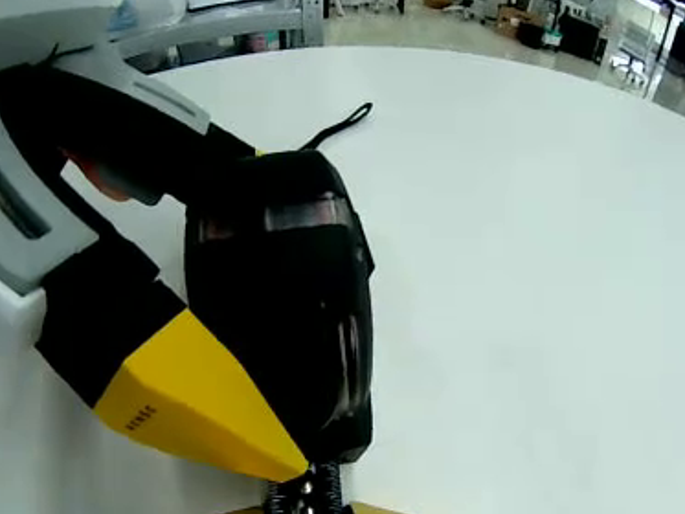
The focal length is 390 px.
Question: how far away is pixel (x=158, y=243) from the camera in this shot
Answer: 19.6 cm

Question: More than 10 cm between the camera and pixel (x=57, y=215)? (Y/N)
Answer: N

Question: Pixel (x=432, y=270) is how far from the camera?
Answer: 18.6 cm

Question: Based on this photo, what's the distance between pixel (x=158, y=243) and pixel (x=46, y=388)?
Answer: 9.8 cm

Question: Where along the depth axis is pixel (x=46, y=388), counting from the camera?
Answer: 13.3 cm

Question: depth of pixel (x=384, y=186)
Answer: 23.1 cm

